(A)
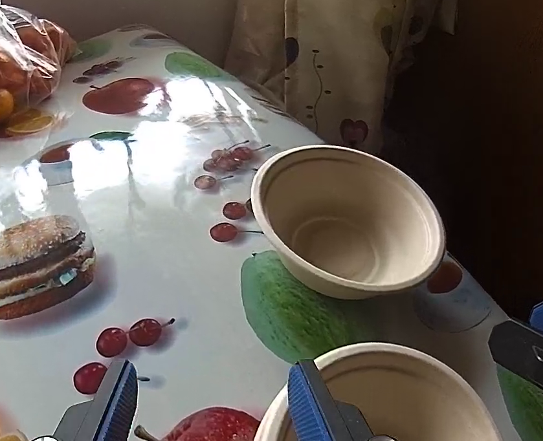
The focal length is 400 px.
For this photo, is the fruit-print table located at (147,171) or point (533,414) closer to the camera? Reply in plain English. The closer one is point (533,414).
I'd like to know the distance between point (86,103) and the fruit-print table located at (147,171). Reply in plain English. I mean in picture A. Roughly 14.9 cm.
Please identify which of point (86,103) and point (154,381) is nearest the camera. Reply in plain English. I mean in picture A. Point (154,381) is closer.
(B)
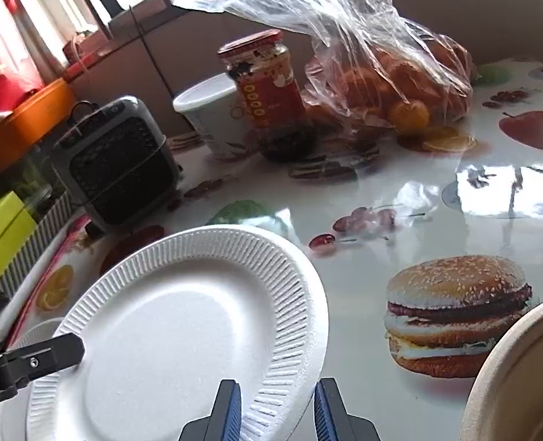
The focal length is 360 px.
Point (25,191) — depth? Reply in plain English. Around 57.3 cm.
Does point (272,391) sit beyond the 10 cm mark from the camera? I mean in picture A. yes
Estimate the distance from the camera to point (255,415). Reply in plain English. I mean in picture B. Somewhere near 11.3 cm.
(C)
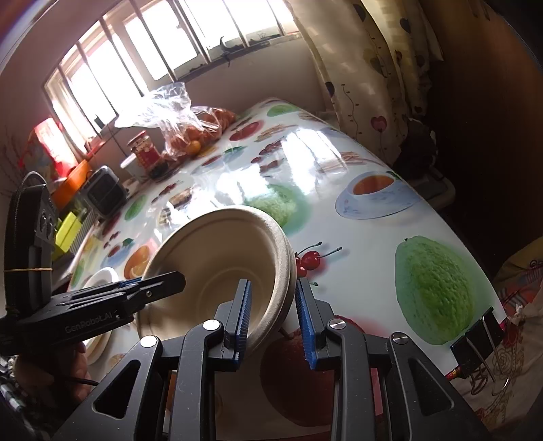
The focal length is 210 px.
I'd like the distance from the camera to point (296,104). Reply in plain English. 66.0 cm, roughly.
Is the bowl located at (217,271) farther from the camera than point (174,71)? no
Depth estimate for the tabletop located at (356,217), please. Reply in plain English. It's about 18.3 cm away.
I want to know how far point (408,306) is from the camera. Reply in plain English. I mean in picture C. Estimated at 11.7 cm.
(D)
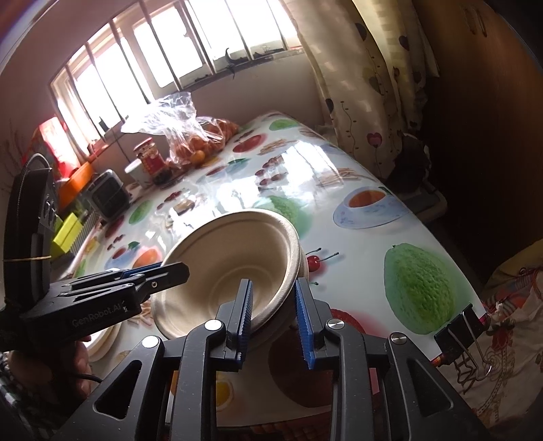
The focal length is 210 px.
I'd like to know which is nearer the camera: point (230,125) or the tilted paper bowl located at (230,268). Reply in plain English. The tilted paper bowl located at (230,268) is closest.
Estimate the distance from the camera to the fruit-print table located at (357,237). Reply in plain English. Around 20.2 cm.
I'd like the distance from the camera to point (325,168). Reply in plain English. Roughly 30.3 cm from the viewpoint.
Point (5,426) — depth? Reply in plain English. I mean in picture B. About 21.4 cm from the camera.
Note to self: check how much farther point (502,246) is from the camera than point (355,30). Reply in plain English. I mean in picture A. Roughly 33.0 cm.
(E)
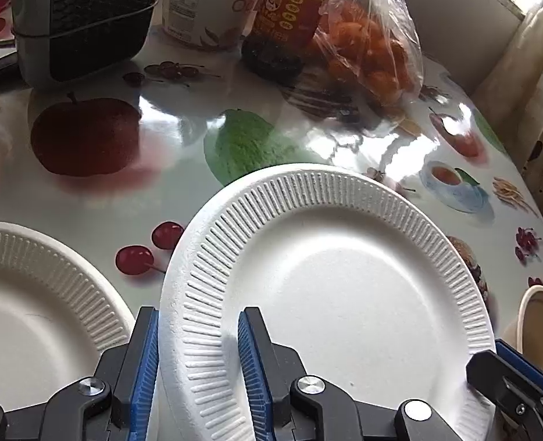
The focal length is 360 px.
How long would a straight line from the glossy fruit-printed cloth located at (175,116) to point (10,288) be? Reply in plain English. I get 17.1 cm.
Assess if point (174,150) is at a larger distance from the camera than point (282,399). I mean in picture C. yes
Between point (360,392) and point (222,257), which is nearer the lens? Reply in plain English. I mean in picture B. I'd say point (360,392).
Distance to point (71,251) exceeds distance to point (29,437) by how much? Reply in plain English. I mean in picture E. Close to 10.4 cm.
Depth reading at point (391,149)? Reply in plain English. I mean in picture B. Maybe 32.8 cm.
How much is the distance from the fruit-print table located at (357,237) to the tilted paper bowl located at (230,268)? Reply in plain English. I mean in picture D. approx 13.1 cm
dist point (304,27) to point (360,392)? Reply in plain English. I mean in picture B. Just about 35.8 cm.
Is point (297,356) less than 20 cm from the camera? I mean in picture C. yes
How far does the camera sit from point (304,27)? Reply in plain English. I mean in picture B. It's 35.4 cm away.
